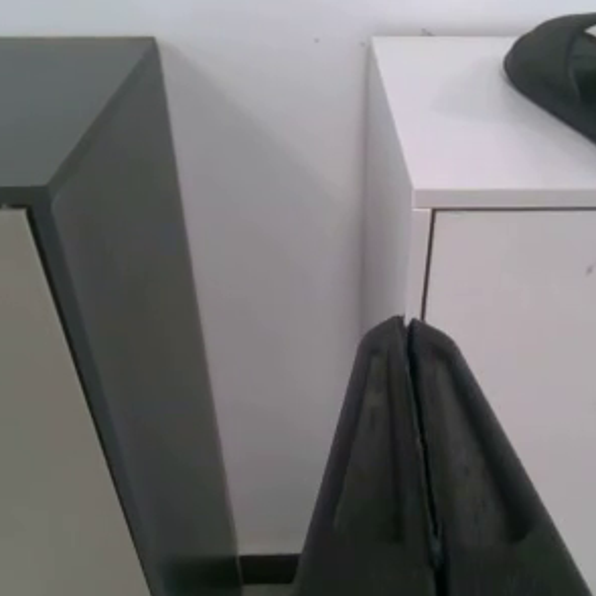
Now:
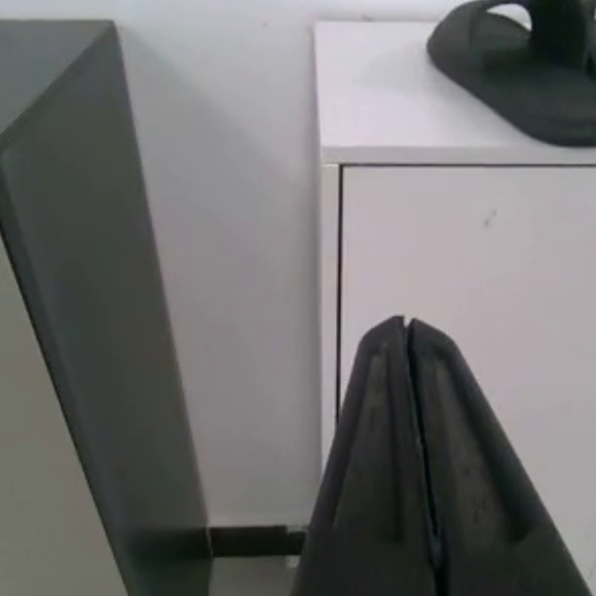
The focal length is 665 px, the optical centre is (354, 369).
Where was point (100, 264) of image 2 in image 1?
[144, 303]
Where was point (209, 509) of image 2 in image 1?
[240, 537]
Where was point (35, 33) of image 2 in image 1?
[75, 53]
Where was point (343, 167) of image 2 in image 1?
[435, 211]
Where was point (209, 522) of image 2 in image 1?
[240, 549]
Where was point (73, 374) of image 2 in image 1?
[120, 430]
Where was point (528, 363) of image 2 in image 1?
out of view
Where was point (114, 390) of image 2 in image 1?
[157, 435]
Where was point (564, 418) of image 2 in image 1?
out of view
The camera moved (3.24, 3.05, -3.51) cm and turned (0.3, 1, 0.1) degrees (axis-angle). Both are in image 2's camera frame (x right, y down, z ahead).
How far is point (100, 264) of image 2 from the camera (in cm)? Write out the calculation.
In image 1: (144, 303)
Lens distortion: small
Corrected for the turn = (144, 303) rotated by (-0.3, -1, -0.1) degrees = (131, 307)
Disparity in y = 307 - 264 = 43 px
Pixels from centre = 307 - 369 = -62 px
Depth = (focal length * move down - pixels from centre * move ahead) / disparity = (665 * 3.05 - (-62) * (-3.51)) / 43 = (2028.25 - 217.62) / 43 = 1810.63 / 43 = 42.1 cm
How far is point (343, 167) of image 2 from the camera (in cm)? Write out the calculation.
In image 1: (435, 211)
Lens distortion: small
Corrected for the turn = (435, 211) rotated by (-0.3, -1, -0.1) degrees = (423, 215)
Disparity in x = 423 - 343 = 80 px
Pixels from centre = 423 - 354 = 69 px
Depth = (focal length * move right - pixels from centre * move ahead) / disparity = (665 * 3.24 - 69 * (-3.51)) / 80 = (2154.6 - (-242.19)) / 80 = 2396.79 / 80 = 30.0 cm
